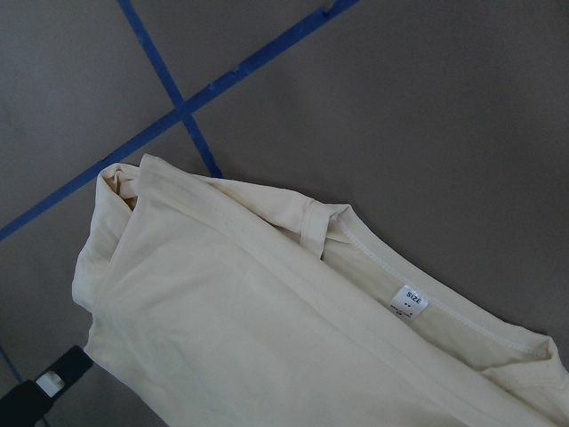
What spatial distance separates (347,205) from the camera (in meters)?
0.28

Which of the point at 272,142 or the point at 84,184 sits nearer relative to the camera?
the point at 272,142

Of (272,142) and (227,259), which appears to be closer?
(272,142)

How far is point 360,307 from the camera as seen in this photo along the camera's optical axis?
0.971ft

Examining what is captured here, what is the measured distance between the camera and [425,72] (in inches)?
9.67

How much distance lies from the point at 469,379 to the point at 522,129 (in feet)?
0.55

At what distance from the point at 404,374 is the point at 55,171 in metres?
0.35

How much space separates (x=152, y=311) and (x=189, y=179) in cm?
13.1

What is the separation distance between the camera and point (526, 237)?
0.25 metres

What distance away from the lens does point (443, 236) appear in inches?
10.61

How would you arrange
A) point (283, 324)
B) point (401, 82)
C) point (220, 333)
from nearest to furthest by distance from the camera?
point (401, 82), point (283, 324), point (220, 333)

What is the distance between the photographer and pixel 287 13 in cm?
26.4

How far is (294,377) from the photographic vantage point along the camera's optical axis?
1.099 feet

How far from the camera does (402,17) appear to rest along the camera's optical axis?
241 millimetres

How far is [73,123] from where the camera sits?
13.92 inches

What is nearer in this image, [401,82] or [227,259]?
[401,82]

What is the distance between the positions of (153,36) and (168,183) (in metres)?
0.11

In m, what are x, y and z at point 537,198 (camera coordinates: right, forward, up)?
(0.149, 0.243, 0.008)

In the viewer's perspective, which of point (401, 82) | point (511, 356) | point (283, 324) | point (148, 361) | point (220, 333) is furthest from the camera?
point (148, 361)

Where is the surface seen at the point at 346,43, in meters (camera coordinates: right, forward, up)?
(0.038, 0.256, 0.105)

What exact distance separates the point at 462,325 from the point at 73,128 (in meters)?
0.35

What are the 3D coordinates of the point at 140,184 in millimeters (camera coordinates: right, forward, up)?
(-115, 325, 22)

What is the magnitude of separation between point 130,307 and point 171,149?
0.15 meters
